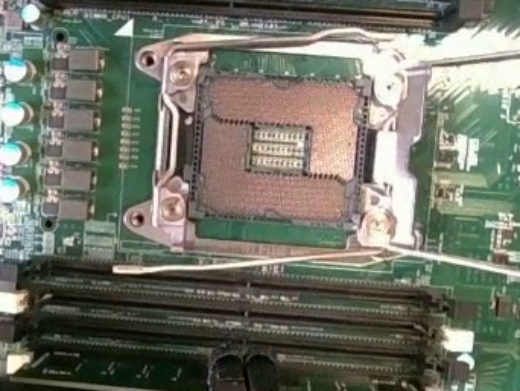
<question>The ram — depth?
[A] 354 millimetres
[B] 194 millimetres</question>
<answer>B</answer>
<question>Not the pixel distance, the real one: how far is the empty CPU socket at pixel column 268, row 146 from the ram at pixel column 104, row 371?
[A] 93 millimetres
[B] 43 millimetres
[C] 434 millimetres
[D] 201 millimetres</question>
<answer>A</answer>
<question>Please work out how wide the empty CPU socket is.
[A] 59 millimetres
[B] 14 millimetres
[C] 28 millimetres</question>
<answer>A</answer>
